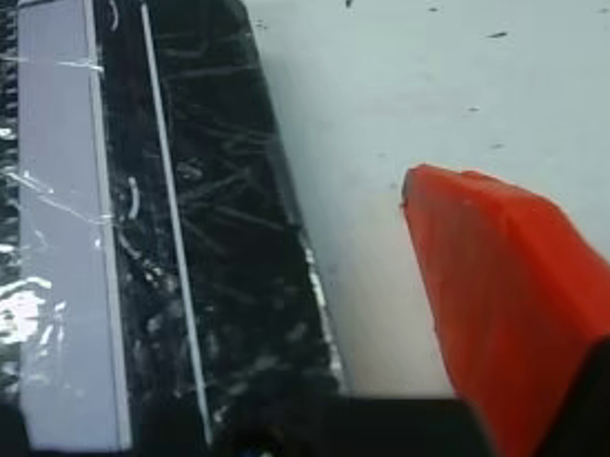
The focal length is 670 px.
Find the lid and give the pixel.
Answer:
(92, 218)

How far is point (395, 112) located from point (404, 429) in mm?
90

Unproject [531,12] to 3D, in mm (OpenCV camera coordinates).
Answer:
(47, -46, 157)

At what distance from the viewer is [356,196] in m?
0.127

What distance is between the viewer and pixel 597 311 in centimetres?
8.1

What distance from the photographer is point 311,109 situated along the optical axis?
0.137 m

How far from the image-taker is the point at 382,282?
118 millimetres

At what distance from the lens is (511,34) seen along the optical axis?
153 mm

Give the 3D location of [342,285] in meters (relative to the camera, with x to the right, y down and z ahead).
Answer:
(0.006, 0.010, 0.117)

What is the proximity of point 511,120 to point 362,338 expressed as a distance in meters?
0.056

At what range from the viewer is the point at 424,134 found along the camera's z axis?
0.136 m

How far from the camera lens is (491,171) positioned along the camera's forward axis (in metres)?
0.134

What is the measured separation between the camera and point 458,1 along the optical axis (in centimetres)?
15.7
